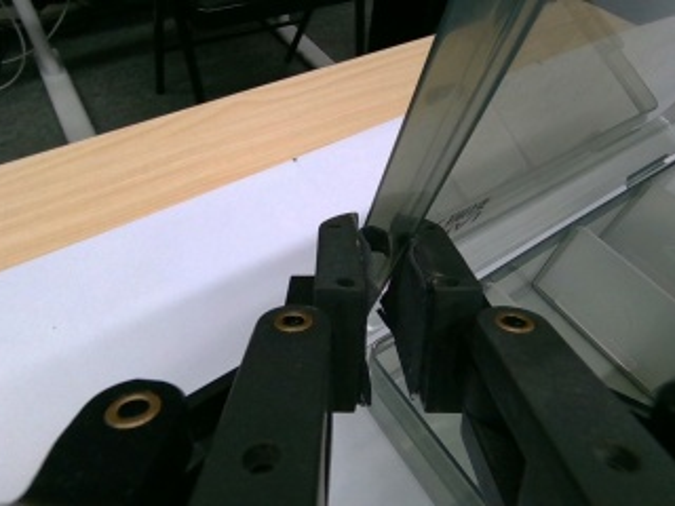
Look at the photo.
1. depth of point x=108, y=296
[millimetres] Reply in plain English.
It's 190 millimeters away.
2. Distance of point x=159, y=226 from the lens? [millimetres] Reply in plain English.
215 millimeters from the camera.
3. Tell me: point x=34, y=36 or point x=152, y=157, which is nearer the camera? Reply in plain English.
Point x=152, y=157 sits closer.
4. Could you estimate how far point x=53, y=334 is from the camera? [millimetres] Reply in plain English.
That's 179 millimeters.
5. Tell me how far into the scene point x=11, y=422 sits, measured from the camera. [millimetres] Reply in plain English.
The camera is 157 millimeters from point x=11, y=422.
